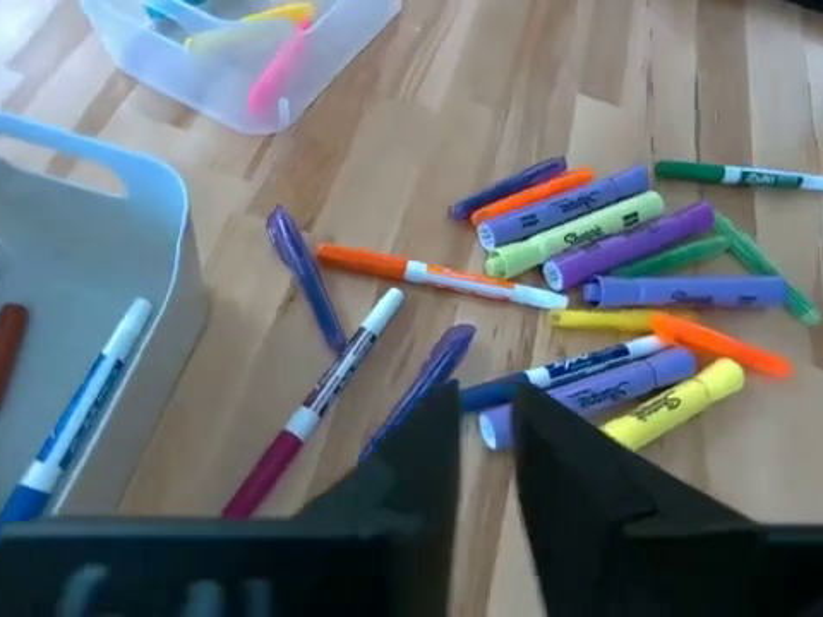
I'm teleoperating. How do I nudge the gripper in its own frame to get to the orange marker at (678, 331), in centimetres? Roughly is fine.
right by 11 cm, down by 5 cm, forward by 18 cm
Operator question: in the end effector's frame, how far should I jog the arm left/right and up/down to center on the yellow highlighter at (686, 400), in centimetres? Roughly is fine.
right by 11 cm, down by 8 cm
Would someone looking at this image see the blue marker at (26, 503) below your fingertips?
yes
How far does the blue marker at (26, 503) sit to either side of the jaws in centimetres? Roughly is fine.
left by 17 cm
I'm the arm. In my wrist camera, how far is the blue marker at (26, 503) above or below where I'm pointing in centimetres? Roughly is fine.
down by 9 cm
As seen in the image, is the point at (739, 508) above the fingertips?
no
